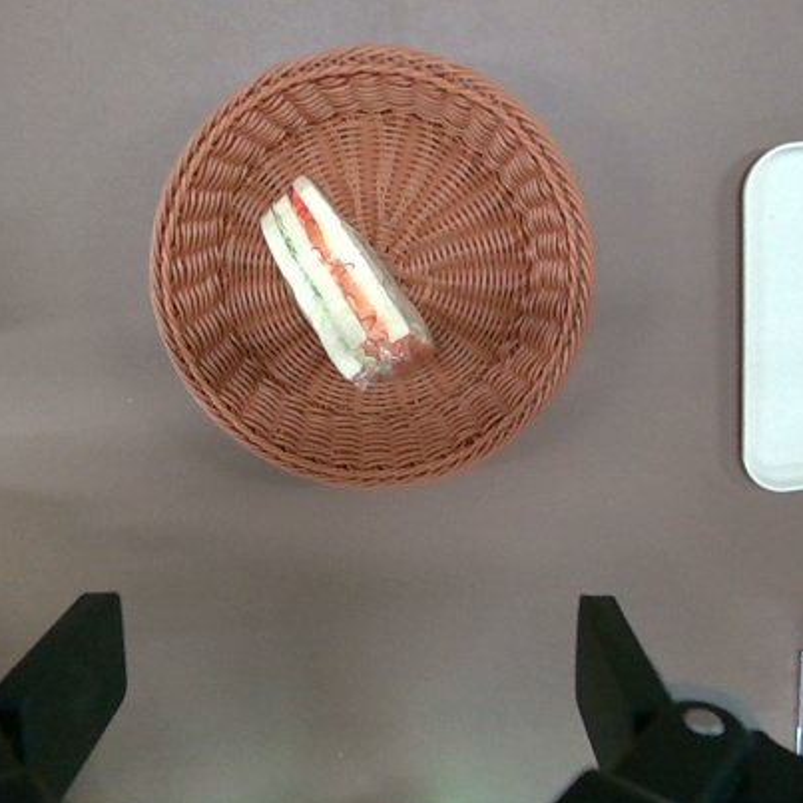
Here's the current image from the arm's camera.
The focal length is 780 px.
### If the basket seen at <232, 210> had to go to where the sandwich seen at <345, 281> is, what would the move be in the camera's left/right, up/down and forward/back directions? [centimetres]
Right 8.5 centimetres, down 5.7 centimetres, back 6.9 centimetres.

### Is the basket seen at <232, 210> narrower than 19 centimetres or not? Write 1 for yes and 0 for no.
0

